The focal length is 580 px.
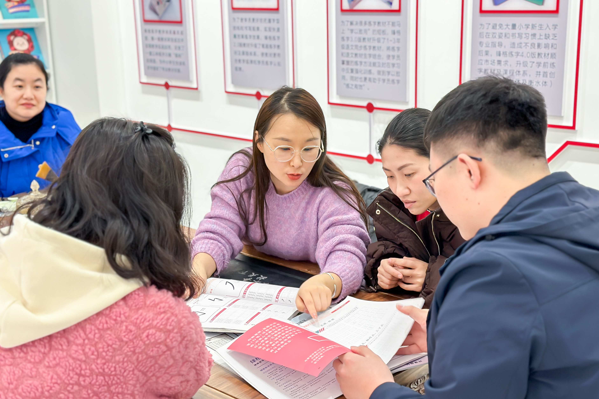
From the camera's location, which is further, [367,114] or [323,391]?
[367,114]

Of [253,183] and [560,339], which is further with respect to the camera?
[253,183]

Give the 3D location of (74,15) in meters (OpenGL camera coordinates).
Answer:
(-1.57, 1.28, -4.02)

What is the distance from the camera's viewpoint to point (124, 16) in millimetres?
4074

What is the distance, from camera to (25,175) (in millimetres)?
2758

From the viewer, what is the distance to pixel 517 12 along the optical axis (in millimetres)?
2336

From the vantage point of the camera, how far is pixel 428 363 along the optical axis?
1.11 metres

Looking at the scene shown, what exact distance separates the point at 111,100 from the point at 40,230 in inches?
140

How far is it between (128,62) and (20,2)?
0.78 metres

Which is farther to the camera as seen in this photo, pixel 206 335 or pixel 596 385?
pixel 206 335

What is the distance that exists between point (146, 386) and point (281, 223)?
97cm

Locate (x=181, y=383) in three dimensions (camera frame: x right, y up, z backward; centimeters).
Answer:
(-21, -32, -100)

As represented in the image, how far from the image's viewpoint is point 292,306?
1.44m

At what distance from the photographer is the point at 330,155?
317 cm

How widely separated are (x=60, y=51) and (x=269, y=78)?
176 centimetres

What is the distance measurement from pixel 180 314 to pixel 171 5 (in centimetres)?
318

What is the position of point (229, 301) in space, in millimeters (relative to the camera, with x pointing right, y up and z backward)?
(-180, -263, -1479)

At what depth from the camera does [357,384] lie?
1.03 m

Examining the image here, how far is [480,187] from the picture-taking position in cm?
91

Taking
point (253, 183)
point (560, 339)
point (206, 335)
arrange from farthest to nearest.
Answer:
point (253, 183), point (206, 335), point (560, 339)

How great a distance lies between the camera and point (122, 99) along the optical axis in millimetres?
4246

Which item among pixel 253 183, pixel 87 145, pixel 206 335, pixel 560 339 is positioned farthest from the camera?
pixel 253 183

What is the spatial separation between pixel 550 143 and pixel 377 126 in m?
0.84
